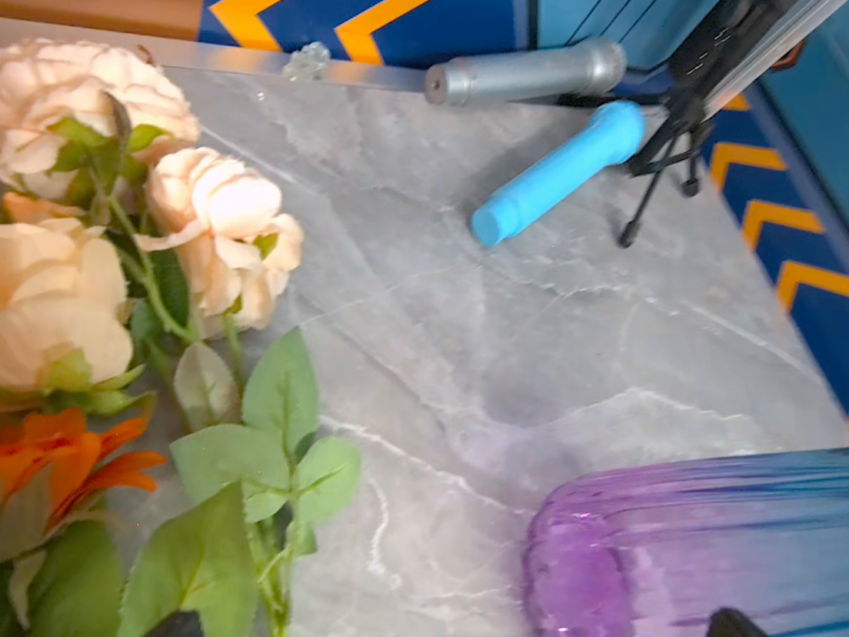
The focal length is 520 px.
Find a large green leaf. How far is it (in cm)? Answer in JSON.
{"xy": [281, 396], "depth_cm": 21.6}
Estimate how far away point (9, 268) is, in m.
0.159
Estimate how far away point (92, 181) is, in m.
0.195
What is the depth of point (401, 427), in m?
0.271
